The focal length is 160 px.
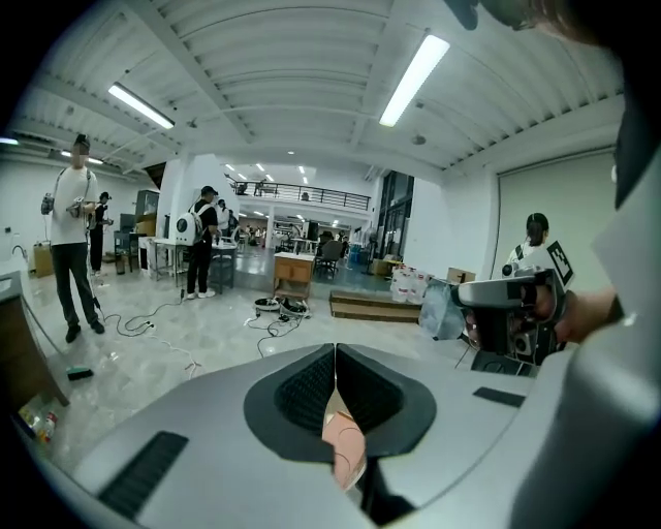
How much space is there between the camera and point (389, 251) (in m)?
5.572

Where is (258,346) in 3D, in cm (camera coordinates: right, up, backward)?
(-74.0, -82.2, -138.0)

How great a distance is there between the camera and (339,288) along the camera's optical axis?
296.1cm

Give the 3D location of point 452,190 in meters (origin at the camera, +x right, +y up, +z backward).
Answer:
(2.330, 1.443, -2.414)

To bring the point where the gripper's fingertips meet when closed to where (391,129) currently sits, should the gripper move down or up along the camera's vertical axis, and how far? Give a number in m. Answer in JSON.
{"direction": "up", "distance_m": 2.125}

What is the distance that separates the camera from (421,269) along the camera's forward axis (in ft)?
11.024

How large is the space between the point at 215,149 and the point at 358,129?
2.908 metres

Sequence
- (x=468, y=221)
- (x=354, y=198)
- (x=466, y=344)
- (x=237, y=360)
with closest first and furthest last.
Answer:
(x=237, y=360) → (x=466, y=344) → (x=468, y=221) → (x=354, y=198)

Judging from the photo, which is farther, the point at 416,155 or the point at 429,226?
the point at 429,226

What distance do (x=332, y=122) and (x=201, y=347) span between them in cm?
334.4

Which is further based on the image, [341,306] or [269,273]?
[269,273]

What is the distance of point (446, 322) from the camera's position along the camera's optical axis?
184.2 cm

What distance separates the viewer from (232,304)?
6.911ft

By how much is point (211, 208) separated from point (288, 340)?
7.049 feet

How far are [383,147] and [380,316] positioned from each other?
298.2cm

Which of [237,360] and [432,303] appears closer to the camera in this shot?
[237,360]

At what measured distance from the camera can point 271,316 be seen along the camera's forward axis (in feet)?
6.543

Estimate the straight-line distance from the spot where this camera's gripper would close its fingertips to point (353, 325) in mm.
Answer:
2187

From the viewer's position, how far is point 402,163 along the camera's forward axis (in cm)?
255.6

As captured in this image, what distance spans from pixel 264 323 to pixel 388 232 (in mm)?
5133

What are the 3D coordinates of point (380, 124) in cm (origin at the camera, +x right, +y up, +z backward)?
(71.6, 209.7, -180.5)

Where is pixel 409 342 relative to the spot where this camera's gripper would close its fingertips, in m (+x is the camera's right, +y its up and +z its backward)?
(1.013, -0.977, -1.716)

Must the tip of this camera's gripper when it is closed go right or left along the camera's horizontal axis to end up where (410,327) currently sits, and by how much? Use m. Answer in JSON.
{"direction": "right", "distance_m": 1.247}

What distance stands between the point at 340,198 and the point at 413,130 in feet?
13.184

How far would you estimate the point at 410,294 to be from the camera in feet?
9.287

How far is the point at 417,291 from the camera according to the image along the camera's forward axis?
2821 millimetres

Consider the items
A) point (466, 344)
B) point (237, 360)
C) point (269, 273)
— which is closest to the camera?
point (237, 360)
